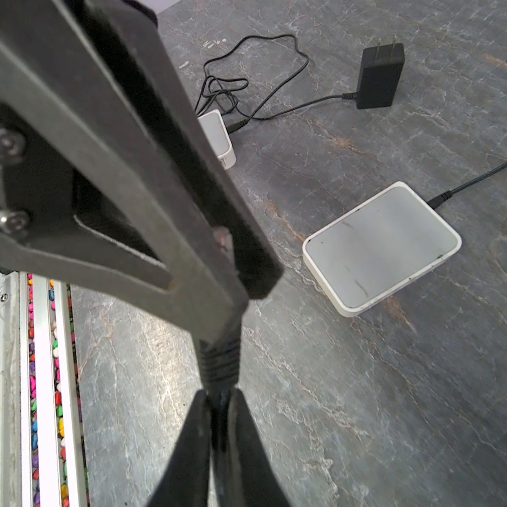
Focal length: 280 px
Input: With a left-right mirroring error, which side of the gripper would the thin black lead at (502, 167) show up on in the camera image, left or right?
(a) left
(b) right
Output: a
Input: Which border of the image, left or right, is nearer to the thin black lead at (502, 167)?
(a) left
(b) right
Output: b
